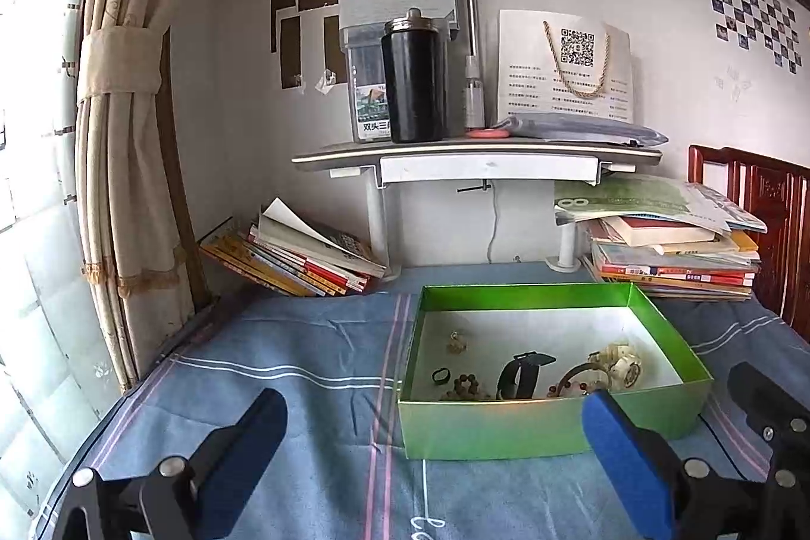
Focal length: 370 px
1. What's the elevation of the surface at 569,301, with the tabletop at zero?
4.8 cm
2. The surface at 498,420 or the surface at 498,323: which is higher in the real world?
the surface at 498,420
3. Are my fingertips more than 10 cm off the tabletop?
yes
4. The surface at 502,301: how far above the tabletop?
5.0 cm
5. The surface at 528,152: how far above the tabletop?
22.9 cm
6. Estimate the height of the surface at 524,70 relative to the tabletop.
34.6 cm
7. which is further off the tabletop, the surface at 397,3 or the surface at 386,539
the surface at 397,3
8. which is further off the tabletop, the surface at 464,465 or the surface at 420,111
the surface at 420,111
